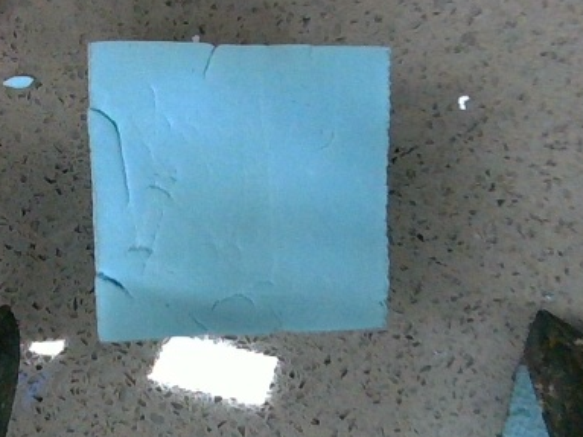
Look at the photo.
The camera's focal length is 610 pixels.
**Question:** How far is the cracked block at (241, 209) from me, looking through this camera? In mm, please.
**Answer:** 123 mm.

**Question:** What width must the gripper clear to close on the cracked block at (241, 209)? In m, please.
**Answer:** 0.061 m.

